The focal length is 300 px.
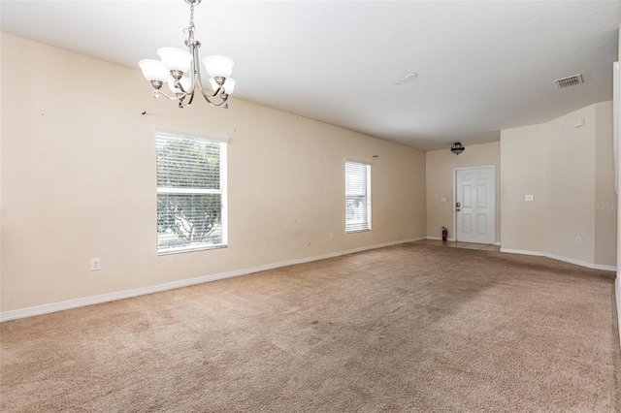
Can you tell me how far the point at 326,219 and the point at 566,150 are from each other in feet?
14.9

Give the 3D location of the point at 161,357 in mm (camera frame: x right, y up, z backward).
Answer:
(-1048, -1062, -2094)

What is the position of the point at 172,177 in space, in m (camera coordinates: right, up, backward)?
(-1.79, 0.37, -3.84)

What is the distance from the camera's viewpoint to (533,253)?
19.9ft

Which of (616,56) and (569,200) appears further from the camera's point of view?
(569,200)

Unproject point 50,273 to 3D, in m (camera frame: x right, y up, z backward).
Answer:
(-2.62, -0.68, -3.01)

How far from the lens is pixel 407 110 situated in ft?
16.5

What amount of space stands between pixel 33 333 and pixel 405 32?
418 centimetres

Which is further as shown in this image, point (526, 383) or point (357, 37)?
point (357, 37)

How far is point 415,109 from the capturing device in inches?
196

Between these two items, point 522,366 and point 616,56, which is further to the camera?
point 616,56

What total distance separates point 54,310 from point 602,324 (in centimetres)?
513

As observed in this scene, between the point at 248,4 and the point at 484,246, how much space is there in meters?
7.31

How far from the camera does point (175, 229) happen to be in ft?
12.7

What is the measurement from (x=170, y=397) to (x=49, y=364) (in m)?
1.06

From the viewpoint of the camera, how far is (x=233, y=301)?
330cm

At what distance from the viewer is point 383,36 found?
9.20ft

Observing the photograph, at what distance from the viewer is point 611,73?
3.58 meters

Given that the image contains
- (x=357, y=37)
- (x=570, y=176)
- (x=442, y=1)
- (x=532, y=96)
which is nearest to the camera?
(x=442, y=1)

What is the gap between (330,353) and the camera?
2.11 meters

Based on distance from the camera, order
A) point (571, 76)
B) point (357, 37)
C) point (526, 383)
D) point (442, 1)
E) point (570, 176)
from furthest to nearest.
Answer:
1. point (570, 176)
2. point (571, 76)
3. point (357, 37)
4. point (442, 1)
5. point (526, 383)

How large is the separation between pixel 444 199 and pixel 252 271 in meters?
6.22

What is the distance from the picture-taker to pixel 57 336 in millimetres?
2434
